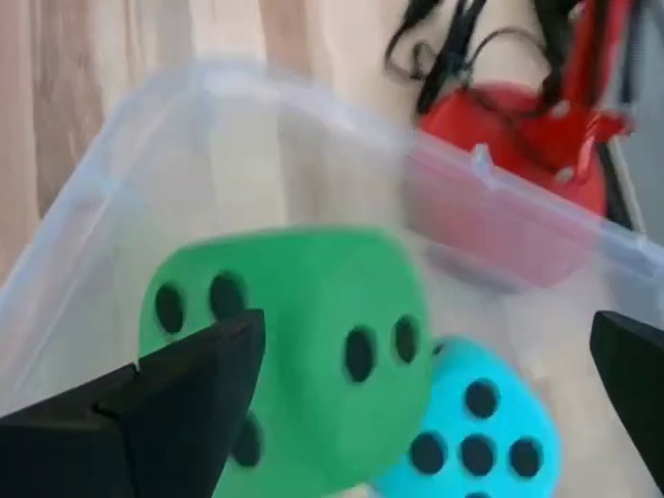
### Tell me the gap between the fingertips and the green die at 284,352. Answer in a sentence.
I estimate 4.2 cm.

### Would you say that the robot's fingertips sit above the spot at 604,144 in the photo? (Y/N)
N.

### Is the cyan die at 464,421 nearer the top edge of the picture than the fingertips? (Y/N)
N.

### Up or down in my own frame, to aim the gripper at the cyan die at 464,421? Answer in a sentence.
Move the gripper down.

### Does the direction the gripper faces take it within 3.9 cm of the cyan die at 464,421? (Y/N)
N

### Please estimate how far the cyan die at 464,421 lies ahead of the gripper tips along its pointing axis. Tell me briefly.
5.9 cm forward.

